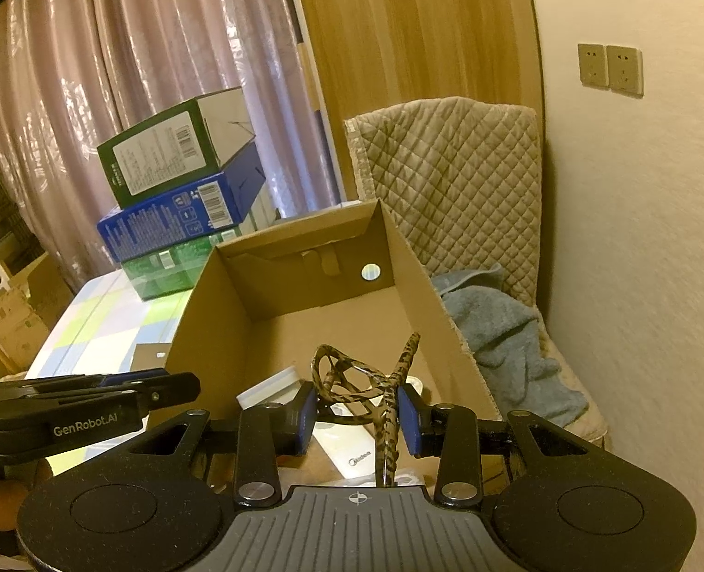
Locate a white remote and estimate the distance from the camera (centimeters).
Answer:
(354, 451), 27.4 centimeters

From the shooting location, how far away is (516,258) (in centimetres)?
75.7

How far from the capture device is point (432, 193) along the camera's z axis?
679 mm

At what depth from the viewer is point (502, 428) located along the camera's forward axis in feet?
0.268

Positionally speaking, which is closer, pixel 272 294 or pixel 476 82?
pixel 272 294

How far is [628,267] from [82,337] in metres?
1.120

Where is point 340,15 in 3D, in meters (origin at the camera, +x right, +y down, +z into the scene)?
(-0.024, -0.526, 0.520)

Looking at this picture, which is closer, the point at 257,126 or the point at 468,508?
the point at 468,508

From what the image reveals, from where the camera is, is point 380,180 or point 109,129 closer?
point 380,180

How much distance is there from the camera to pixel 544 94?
2.063 feet

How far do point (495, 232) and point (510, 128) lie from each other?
23.7 cm

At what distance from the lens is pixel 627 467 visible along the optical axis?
4.9cm

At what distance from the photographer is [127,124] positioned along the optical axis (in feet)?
3.826

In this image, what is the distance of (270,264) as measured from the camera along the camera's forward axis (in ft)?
1.393

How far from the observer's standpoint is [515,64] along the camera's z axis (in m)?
0.591

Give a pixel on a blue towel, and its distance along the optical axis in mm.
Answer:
[502,326], 646 mm

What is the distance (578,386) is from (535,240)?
351 millimetres

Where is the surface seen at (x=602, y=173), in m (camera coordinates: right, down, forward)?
(0.499, -0.235, 0.535)

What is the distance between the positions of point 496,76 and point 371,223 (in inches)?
20.47

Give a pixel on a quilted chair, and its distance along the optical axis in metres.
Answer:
(460, 174), 0.668 metres
